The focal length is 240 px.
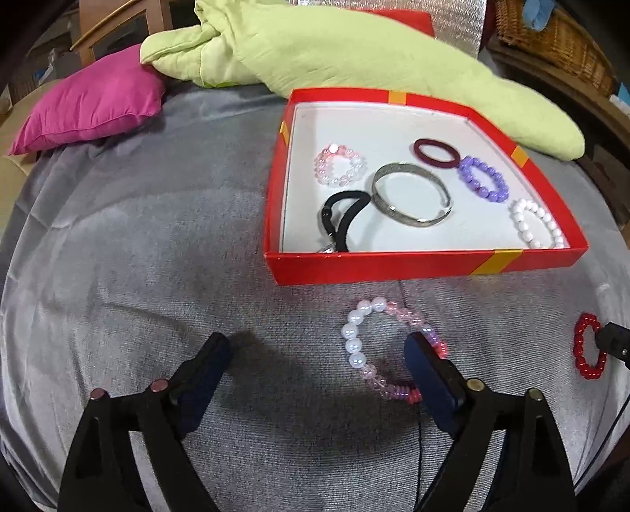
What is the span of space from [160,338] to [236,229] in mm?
88

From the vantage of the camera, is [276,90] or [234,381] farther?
[276,90]

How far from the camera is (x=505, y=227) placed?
148mm

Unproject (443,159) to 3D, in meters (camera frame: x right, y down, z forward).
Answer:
(0.125, -0.107, 0.191)

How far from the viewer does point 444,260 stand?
4.50 inches

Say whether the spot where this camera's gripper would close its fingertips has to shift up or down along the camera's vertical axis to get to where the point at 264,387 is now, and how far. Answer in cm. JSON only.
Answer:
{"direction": "down", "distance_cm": 2.0}

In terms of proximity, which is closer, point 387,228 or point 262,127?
point 387,228

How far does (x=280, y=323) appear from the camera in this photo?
0.397 feet

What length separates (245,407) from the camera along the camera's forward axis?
0.319 ft

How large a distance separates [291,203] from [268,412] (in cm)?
13.5

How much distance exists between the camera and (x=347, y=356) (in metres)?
0.111

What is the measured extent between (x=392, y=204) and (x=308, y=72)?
250mm

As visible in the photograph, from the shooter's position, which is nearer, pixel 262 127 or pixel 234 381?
pixel 234 381

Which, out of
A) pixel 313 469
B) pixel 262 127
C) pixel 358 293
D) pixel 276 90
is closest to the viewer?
pixel 313 469

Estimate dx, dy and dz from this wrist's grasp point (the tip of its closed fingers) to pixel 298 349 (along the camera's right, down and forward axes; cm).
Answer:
(-0.7, 0.4, -1.7)

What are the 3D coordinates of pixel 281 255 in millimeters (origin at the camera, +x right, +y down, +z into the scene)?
(-15, -7, 113)

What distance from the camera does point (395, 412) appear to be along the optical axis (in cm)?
9.4

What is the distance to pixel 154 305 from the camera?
0.415 ft

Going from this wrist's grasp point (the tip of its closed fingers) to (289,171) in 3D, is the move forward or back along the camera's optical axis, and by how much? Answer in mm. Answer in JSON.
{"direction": "forward", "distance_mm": 57}

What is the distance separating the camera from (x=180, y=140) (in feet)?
0.869

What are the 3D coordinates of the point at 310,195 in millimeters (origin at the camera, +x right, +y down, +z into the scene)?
(-3, -55, 172)

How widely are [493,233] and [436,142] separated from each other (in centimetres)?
11.8

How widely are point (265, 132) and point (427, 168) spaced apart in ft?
0.588

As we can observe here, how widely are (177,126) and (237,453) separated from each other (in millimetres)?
453

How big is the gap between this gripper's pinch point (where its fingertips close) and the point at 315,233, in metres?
0.063

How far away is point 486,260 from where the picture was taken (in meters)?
0.113

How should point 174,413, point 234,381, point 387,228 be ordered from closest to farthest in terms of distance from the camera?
point 174,413
point 234,381
point 387,228
